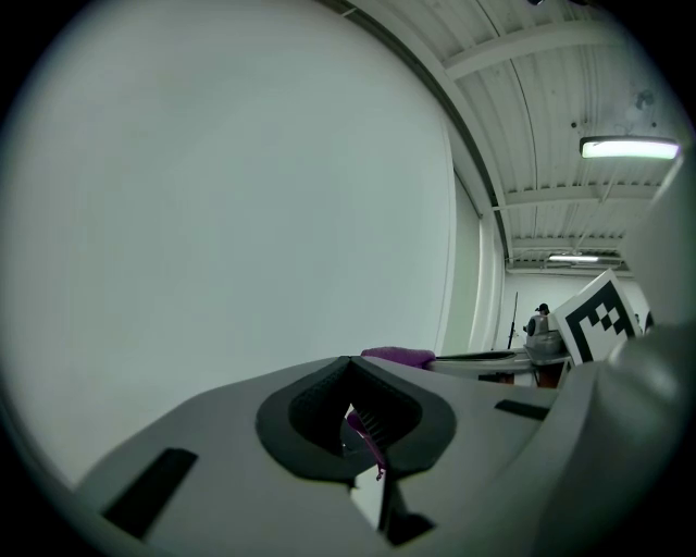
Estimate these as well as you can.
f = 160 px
Q: What's the distance to pixel 439,294 from the camera position (cm)?
A: The scene depth at pixel 439,294 is 68.0 cm.
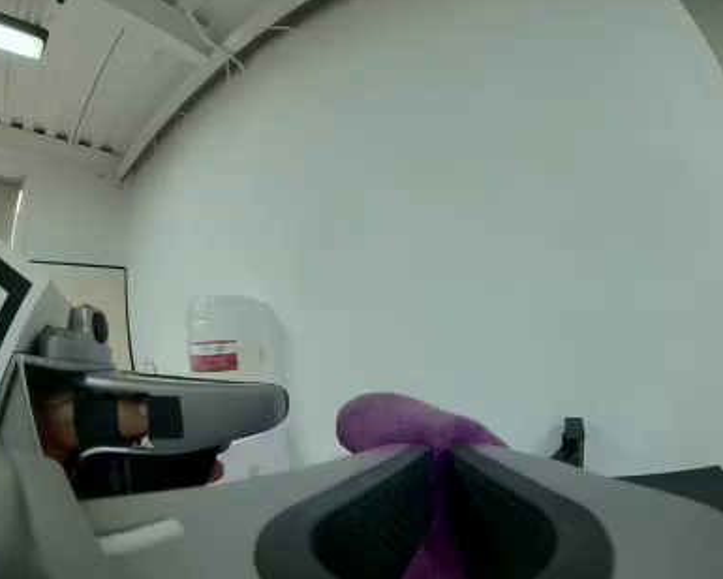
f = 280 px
Q: What's the distance to pixel 282,380 from the camera position (cm)?
A: The scene depth at pixel 282,380 is 108.7 cm.
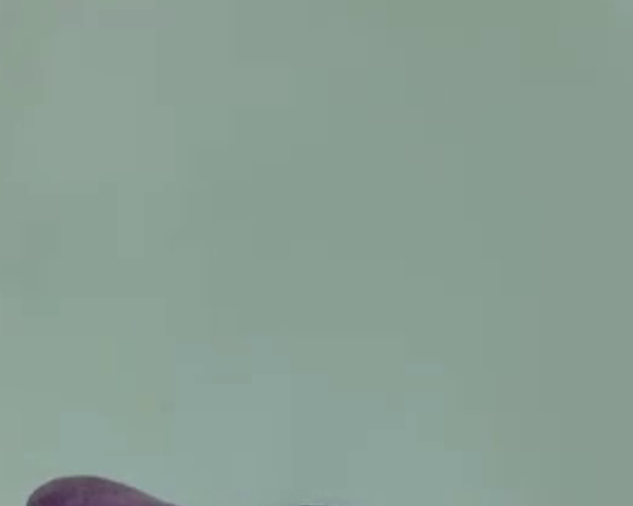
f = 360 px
Q: What's the distance to pixel 329,154 from the camera position (cm)?
A: The scene depth at pixel 329,154 is 36.7 cm.
